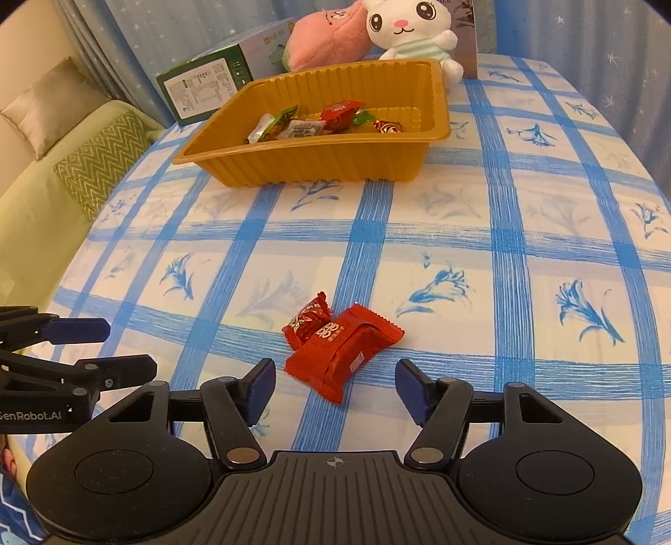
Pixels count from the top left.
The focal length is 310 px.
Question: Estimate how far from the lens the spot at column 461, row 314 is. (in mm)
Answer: Roughly 199 mm.

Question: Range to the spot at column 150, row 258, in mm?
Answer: That's 314 mm.

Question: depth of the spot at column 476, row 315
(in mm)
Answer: The spot at column 476, row 315 sits about 196 mm away.

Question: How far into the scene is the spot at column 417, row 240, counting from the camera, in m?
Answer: 0.240 m from the camera.

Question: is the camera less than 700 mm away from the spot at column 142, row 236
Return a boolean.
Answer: True

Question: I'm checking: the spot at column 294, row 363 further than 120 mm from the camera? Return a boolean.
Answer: True

